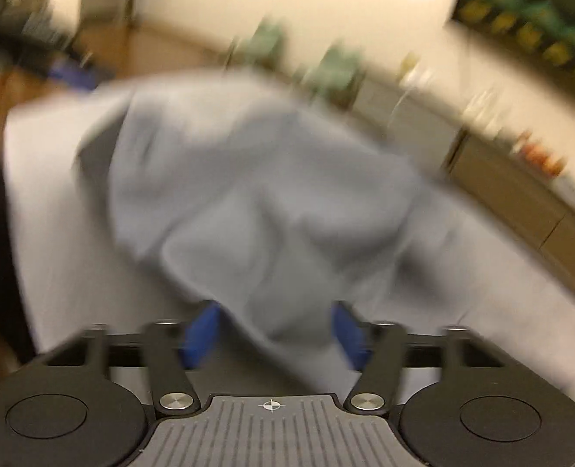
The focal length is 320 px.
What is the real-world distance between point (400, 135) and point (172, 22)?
11.312 feet

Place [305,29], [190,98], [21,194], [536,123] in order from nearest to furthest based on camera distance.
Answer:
[21,194]
[190,98]
[536,123]
[305,29]

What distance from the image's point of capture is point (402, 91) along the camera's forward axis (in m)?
1.44

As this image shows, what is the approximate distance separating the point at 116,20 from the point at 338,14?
393.2 cm

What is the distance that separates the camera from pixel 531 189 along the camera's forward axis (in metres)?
1.10

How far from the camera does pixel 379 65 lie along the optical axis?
71.12 inches

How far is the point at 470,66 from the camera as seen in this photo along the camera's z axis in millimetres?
1402

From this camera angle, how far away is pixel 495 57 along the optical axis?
4.160 feet

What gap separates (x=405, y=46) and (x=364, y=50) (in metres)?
0.30

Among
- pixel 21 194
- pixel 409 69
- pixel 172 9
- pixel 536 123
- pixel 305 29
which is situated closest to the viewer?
pixel 21 194

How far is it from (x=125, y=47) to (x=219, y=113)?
305.1cm

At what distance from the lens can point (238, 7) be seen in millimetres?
2448

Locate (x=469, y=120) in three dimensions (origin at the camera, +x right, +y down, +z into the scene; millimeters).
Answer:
(846, -523, 1263)

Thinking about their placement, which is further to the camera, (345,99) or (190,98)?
(345,99)

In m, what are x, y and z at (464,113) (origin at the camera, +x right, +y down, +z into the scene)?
(0.875, -0.595, 1.345)

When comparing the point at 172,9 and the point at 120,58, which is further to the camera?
the point at 172,9

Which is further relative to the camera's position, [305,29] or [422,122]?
[305,29]

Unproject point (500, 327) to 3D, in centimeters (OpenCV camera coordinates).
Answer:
(26.9, 11.6, 33.1)

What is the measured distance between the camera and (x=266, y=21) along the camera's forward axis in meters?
2.30

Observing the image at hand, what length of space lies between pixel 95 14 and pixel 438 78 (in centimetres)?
482.8

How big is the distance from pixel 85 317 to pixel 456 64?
194.8 centimetres

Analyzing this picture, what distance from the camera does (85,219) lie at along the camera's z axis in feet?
0.98

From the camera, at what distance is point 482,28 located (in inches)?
47.00
